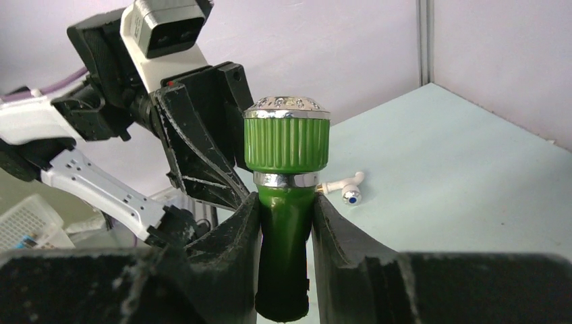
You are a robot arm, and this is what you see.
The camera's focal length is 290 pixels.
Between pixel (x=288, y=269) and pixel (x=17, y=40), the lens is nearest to pixel (x=288, y=269).
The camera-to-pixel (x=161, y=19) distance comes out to 0.186 meters.
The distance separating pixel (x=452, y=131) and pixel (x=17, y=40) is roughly 0.952 meters.
